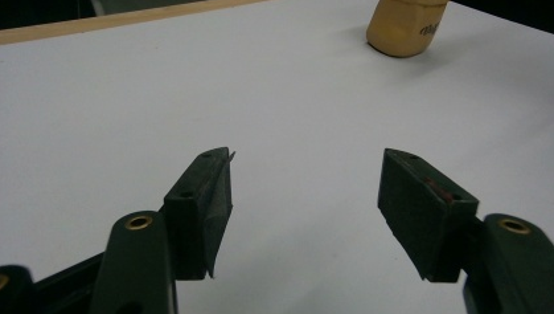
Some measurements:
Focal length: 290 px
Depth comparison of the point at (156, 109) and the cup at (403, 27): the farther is the cup at (403, 27).
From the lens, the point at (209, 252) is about 0.08 meters away.
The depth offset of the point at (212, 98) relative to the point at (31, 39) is -0.09 meters.
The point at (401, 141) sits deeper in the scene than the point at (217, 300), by 0.10 meters.
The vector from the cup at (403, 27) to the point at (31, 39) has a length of 0.44 meters.
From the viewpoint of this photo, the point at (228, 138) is 0.22 meters away.
